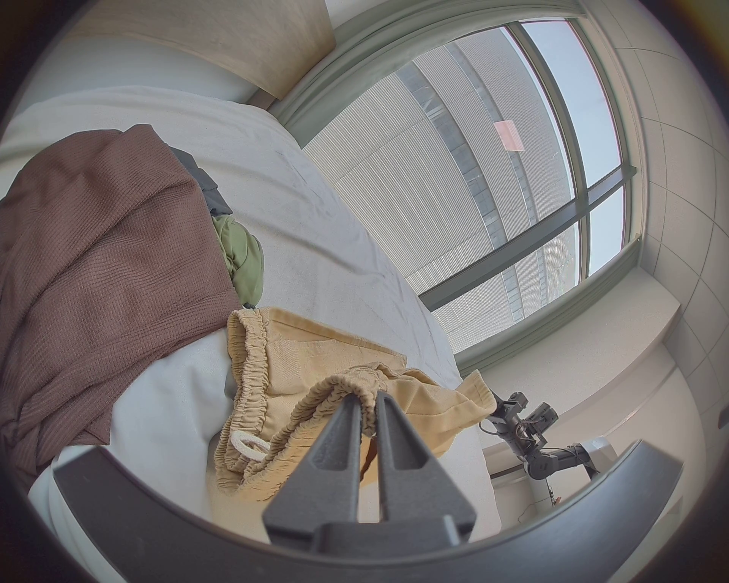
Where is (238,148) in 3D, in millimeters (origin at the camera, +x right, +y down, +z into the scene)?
(-294, -339, 344)

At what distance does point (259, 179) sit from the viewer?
1.190ft

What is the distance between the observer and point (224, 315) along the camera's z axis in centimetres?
15.0

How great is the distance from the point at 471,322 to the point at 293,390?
5.670 ft

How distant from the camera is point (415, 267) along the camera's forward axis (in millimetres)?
1357

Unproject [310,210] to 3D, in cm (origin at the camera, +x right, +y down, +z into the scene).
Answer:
(-15.0, -23.4, 52.2)

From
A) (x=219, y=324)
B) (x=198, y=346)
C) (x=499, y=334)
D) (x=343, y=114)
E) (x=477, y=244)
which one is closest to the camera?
(x=198, y=346)

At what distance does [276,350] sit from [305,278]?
7.84 inches

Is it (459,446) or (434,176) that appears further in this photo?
(434,176)

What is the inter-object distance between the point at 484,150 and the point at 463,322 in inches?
51.01

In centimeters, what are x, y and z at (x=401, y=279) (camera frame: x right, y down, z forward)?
(22.9, -8.0, 115.7)

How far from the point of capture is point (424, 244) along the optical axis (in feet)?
4.117

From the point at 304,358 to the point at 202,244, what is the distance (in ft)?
0.543

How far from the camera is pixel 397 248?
1260 mm

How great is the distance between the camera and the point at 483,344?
153.2 centimetres

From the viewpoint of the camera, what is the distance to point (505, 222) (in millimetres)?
1155

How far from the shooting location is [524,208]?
1081 mm

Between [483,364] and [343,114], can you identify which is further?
[483,364]

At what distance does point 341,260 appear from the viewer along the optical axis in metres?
0.524

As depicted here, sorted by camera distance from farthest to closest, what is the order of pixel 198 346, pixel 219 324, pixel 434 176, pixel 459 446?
pixel 434 176 → pixel 459 446 → pixel 219 324 → pixel 198 346

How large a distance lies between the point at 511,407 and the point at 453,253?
1169mm

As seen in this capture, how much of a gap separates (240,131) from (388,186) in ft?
2.722

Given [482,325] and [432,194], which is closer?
[432,194]
